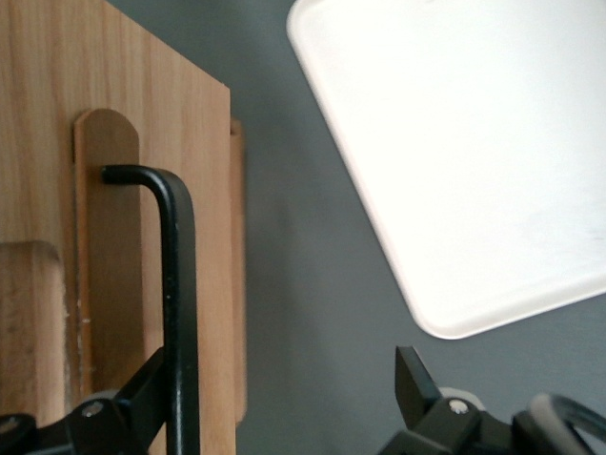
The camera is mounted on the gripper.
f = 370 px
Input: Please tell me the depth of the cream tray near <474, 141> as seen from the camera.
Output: 0.347 m
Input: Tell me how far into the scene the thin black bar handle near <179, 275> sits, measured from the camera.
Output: 0.124 m
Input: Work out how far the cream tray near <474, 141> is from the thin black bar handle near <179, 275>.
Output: 0.318 m
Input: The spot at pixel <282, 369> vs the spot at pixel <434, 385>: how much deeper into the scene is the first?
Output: 0.310 m
